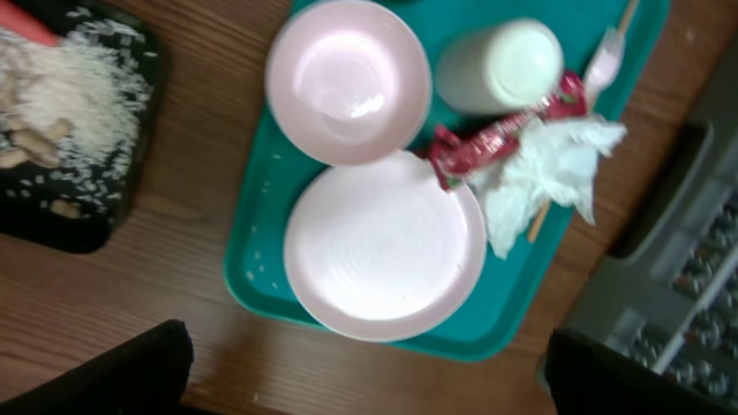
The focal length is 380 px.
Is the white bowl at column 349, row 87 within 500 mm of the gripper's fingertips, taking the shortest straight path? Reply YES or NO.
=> YES.
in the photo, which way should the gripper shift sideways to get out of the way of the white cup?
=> left
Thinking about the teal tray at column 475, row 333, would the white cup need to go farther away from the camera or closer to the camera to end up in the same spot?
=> farther
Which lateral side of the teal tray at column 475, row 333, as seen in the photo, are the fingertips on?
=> left
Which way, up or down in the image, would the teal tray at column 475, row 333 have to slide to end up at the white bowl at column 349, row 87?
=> up
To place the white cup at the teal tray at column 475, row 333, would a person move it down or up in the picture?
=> down
